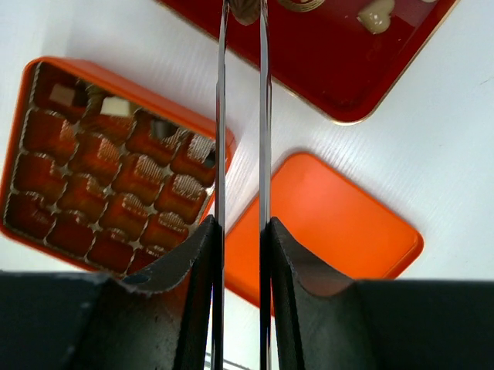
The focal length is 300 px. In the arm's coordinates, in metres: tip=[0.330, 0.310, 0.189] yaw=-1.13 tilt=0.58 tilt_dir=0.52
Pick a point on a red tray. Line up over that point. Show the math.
Red tray: at (342, 67)
Going straight down, the gripper lands at: (254, 154)
Offset right in the image ≈ 0.082 m
Offset up in the image ≈ 0.084 m
Image right, in the arm's axes = (cos(yaw), sin(yaw)) = (cos(-1.13), sin(-1.13)) = (0.427, -0.904)
Image up, in the arm's axes = (-sin(yaw), cos(yaw)) = (0.904, 0.427)
Move = offset right × image right + offset up × image up = 0.082 × (0.427, -0.904) + 0.084 × (0.904, 0.427) = (0.111, -0.038) m
Goal = tip + move = (0.330, 0.310) + (0.111, -0.038) = (0.441, 0.272) m
Distance to move = √(0.111² + (-0.038)²) = 0.117 m
Lined up already (within 0.02 m)? 0.117 ≥ 0.02, so no
